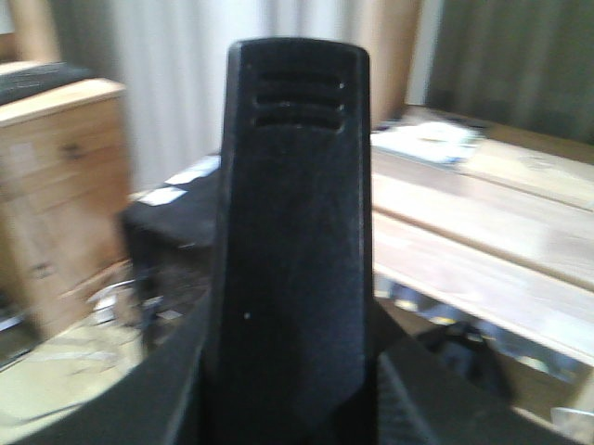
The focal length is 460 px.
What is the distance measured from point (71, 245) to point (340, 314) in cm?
152.4

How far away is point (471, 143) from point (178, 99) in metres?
1.198

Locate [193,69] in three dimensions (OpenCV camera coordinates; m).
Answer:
(-0.338, -0.488, 1.688)

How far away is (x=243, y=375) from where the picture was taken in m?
0.082

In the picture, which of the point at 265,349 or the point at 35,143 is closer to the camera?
the point at 265,349

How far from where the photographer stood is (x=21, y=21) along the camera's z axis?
4.849ft

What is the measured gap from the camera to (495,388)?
114.9 cm

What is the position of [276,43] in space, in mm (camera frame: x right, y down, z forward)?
(-2, -36, 103)

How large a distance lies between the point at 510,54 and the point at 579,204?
0.442 meters

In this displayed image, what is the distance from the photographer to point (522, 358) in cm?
116.6

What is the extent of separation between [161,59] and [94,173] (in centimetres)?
57.9

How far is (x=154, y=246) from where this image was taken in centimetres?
103.3

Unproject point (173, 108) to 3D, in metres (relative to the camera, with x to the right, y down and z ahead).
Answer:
(-0.454, -0.378, 1.852)

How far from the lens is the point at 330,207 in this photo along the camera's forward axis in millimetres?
93

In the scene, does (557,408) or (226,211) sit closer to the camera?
(226,211)

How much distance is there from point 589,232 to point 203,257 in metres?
0.735

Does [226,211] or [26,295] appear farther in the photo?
[26,295]

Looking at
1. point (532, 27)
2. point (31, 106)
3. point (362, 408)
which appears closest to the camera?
point (362, 408)

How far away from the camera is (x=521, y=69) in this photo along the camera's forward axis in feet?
3.544

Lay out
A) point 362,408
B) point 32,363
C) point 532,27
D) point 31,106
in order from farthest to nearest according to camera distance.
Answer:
point 32,363
point 31,106
point 532,27
point 362,408

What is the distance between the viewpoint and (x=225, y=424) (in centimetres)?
8.1

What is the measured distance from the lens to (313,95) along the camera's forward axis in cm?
10.0
